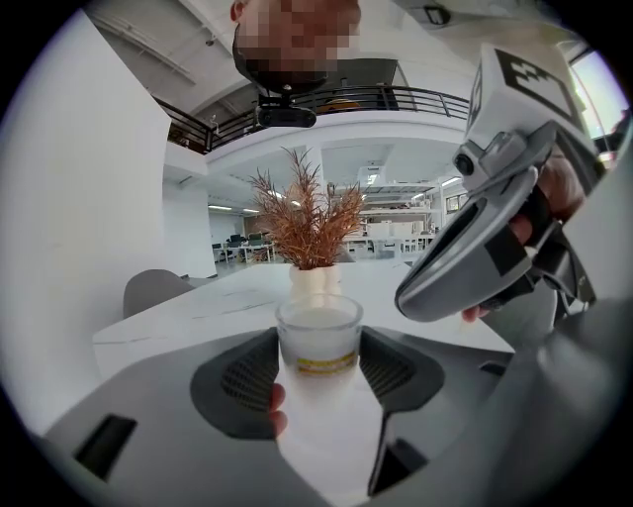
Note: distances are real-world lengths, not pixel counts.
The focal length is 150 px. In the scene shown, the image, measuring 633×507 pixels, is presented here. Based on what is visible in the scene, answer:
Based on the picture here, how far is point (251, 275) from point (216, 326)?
12.20 inches

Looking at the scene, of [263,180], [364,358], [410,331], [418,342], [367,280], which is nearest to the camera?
[418,342]

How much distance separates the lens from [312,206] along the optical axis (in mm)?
229

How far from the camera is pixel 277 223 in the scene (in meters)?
0.226

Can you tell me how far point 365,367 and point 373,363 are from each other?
11 millimetres

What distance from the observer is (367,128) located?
5.913ft

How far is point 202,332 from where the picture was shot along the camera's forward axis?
0.668ft

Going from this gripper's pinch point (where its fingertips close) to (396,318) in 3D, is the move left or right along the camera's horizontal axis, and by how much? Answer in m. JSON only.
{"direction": "right", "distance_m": 0.123}

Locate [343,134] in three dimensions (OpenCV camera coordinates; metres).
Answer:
(0.423, -1.826, 1.907)

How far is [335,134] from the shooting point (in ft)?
6.315

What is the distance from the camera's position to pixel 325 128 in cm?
190.0

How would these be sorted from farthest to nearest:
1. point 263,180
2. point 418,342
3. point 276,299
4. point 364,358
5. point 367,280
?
point 367,280 > point 276,299 > point 263,180 > point 364,358 > point 418,342

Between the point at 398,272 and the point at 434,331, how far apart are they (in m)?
0.268

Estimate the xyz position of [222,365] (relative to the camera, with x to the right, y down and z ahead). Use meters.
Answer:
(-0.036, 0.043, 0.043)

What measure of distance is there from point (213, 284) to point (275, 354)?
1.624 feet

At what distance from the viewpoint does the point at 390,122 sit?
1.686 meters

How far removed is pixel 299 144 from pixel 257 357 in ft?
8.930

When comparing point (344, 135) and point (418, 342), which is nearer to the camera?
point (418, 342)

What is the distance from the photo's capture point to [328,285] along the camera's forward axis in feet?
0.901

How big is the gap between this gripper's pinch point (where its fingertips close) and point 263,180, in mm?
222

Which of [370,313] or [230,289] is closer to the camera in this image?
[370,313]

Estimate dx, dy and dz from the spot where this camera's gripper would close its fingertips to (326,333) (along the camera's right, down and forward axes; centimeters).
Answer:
(-0.3, -1.5, -4.3)

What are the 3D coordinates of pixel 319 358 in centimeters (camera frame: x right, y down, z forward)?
(0.2, 5.1, 6.3)

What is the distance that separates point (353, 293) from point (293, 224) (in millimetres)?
206

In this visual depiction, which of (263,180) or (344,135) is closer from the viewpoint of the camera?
(263,180)

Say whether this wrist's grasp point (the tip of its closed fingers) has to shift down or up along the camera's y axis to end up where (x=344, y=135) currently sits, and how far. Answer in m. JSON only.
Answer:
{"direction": "up", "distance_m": 1.865}

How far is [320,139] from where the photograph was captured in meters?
1.992
